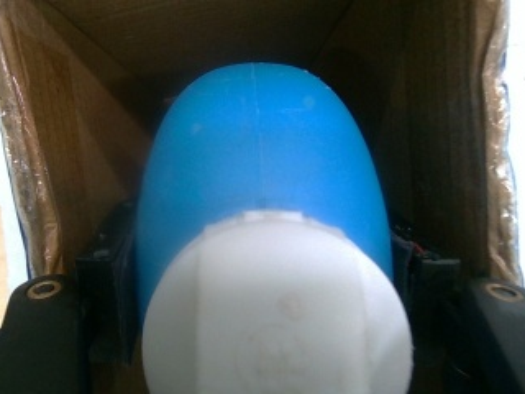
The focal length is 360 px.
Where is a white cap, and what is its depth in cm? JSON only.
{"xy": [278, 317], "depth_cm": 5.4}
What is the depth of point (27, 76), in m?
0.062
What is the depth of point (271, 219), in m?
0.061
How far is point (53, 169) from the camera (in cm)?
6.7
